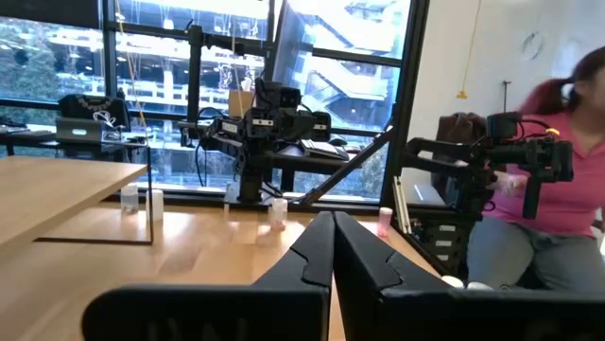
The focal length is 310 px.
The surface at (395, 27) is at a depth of 211 cm.
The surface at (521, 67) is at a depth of 221 cm.
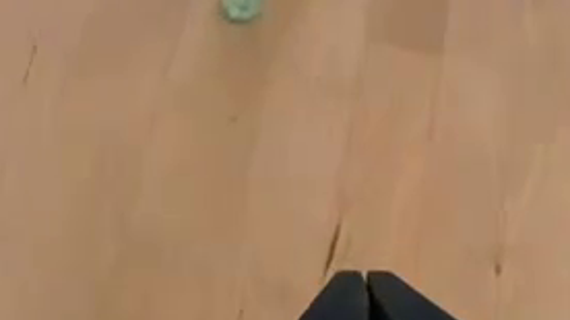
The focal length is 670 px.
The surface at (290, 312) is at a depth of 32 cm.
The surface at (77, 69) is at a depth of 34 cm.
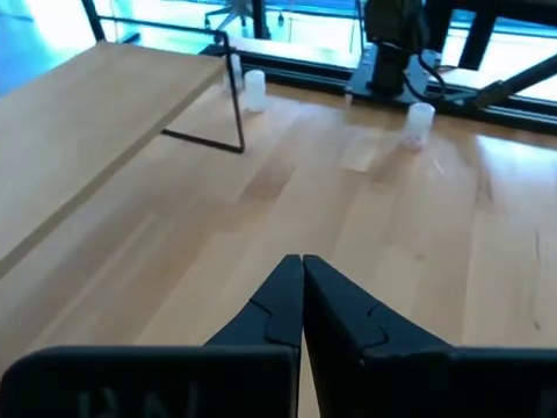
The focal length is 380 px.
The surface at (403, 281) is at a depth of 40 cm.
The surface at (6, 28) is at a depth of 337 cm.
